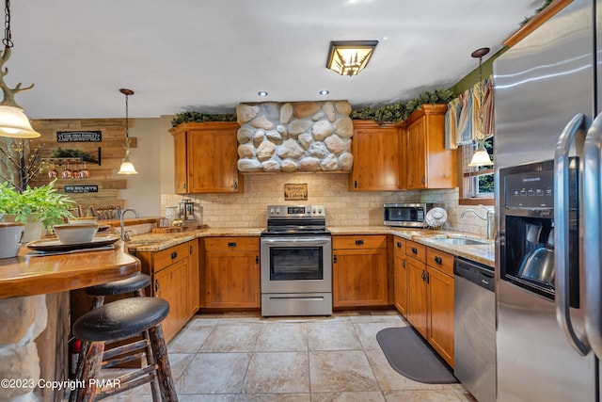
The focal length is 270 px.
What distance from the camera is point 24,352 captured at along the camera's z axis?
979 mm

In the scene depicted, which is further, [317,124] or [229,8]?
[317,124]

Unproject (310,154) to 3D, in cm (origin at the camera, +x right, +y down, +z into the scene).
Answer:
(12, -57, 341)

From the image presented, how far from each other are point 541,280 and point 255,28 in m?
2.17

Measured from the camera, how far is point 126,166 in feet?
10.3

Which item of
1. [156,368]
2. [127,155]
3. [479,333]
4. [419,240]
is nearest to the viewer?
[156,368]

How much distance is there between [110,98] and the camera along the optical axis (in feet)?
10.5

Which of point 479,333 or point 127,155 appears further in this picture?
point 127,155

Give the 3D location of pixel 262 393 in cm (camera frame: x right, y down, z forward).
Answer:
(-25, 127, 181)

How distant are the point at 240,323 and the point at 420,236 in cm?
201

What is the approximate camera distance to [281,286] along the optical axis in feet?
9.91

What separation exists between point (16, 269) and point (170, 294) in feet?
5.47

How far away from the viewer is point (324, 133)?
3346 millimetres

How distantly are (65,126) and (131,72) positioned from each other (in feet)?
7.34

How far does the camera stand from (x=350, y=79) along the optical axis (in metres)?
2.77

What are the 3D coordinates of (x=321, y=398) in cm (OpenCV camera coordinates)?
(13, 127, 176)

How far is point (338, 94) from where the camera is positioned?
3.15 m

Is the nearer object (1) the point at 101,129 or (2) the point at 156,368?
(2) the point at 156,368

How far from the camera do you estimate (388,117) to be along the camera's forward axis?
3.37 metres

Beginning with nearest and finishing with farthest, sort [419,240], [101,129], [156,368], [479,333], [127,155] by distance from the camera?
[156,368]
[479,333]
[419,240]
[127,155]
[101,129]

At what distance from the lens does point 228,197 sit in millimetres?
3781

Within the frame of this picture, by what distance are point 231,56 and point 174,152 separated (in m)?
1.87

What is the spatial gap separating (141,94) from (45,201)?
7.72 ft
